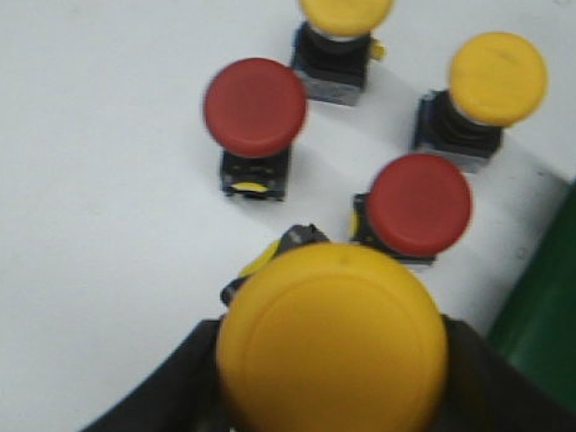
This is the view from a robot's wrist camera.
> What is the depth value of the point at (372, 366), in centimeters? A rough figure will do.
approximately 10 centimeters
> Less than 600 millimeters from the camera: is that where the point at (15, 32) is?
yes
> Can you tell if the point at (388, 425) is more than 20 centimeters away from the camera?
no
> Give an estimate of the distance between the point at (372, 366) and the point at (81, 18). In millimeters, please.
approximately 272 millimeters
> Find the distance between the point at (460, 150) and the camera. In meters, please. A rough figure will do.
approximately 0.27 meters
